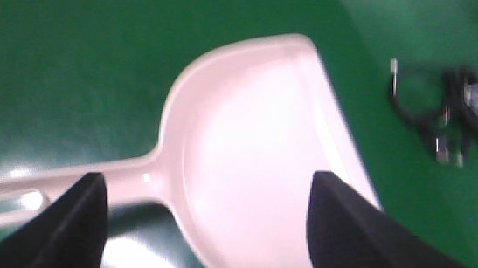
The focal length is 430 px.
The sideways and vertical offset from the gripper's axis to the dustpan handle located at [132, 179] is 5.0 centimeters to the left and 8.9 centimeters down.
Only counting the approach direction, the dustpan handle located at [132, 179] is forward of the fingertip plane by 14.9 centimeters.
